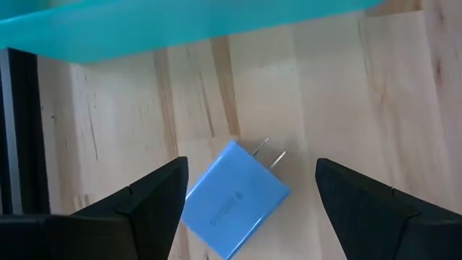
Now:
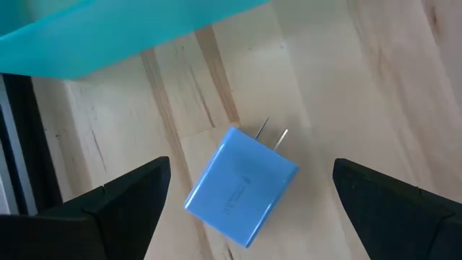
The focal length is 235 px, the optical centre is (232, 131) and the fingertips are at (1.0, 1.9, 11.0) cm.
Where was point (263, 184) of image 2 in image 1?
[254, 201]
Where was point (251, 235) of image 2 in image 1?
[235, 248]
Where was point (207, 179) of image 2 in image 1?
[200, 188]
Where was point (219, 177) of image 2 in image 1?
[212, 188]
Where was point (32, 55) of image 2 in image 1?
[43, 38]
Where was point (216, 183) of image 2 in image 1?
[209, 193]
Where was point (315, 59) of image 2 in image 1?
[321, 87]
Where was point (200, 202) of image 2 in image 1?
[191, 210]
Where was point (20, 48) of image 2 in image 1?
[32, 29]
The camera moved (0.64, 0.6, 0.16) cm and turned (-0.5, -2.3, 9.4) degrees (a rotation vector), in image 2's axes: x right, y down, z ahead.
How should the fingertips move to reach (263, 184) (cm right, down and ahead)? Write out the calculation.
Match in image 1: (254, 201)
Lens distortion: small
With the camera's turn undone = (254, 201) rotated by (0.5, 2.3, -9.4) degrees = (274, 194)
Disparity in x = 274 - 263 = 11 px
Pixels from centre = 274 - 232 = 42 px
Depth = (focal length × move right - pixels from centre × move ahead) / disparity = (235 × 0.64 - 42 × 0.16) / 11 = (150.4 - 6.72) / 11 = 143.68 / 11 = 13.1 cm
Right of the camera = (x - centre x) × depth / focal length = (263 - 232) × 13.1 / 235 = 1.7 cm
Down from the camera = (y - centre y) × depth / focal length = (184 - 131) × 13.1 / 235 = 3.0 cm
Offset = (right, down, depth) - fingertips = (1.7, 3.0, 13.1) - (1.0, 1.9, 11.0) = (0.7, 1.1, 2.1) cm
Is that point where the fingertips would close? no
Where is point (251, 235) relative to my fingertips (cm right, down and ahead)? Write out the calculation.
Match in image 1: (235, 248)
Lens distortion: small
With the camera's turn undone = (235, 248) rotated by (0.5, 2.3, -9.4) degrees = (263, 243)
Disparity in x = 263 - 251 = 12 px
Pixels from centre = 263 - 232 = 31 px
Depth = (focal length × move right - pixels from centre × move ahead) / disparity = (235 × 0.64 - 31 × 0.16) / 12 = (150.4 - 4.96) / 12 = 145.44 / 12 = 12.1 cm
Right of the camera = (x - centre x) × depth / focal length = (251 - 232) × 12.1 / 235 = 1.0 cm
Down from the camera = (y - centre y) × depth / focal length = (235 - 131) × 12.1 / 235 = 5.4 cm
Offset = (right, down, depth) - fingertips = (1.0, 5.4, 12.1) - (1.0, 1.9, 11.0) = (0.0, 3.5, 1.1) cm
Is that point where the fingertips would close? no
